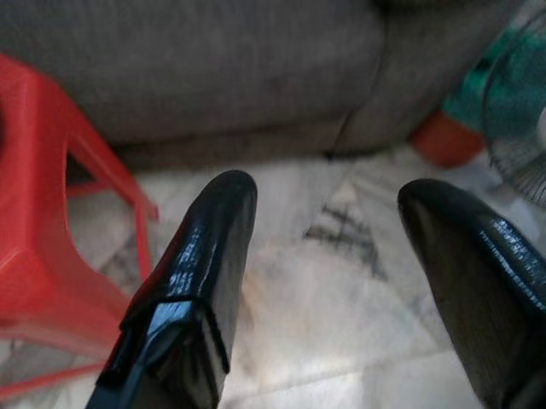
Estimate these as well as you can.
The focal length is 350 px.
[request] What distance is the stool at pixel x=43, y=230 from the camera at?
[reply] 29 cm.
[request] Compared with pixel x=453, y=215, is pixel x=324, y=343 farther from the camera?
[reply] Yes.
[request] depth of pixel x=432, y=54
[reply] 59 cm.
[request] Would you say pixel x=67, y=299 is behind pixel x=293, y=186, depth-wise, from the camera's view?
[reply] No.
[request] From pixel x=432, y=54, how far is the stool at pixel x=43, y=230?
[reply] 62 cm.
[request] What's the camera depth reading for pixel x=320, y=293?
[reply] 72 cm.
